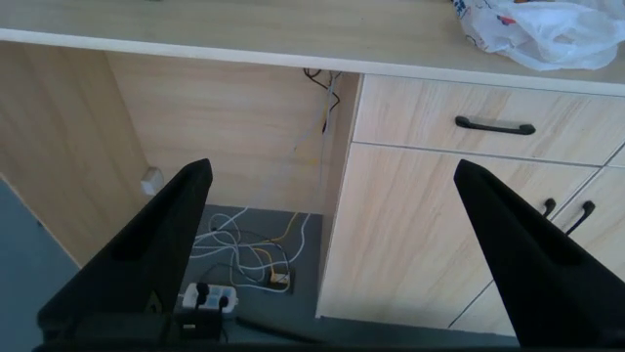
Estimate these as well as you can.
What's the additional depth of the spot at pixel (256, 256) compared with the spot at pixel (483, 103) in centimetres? 78.2 cm behind.
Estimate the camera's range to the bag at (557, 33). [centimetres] Maybe 44.6 cm.
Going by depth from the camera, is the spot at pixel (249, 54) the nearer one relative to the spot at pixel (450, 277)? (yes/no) yes
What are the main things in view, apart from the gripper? In view are a pale wooden counter with cabinets, a plastic bag, a tangle of cables, a white power strip and a grey floor.
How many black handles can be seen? There are three black handles in view.
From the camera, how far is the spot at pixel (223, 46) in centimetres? 47.4 cm, roughly.
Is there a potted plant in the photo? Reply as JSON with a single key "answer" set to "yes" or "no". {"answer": "no"}
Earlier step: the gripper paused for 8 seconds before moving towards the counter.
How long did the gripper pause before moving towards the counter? The gripper paused for 8 seconds.
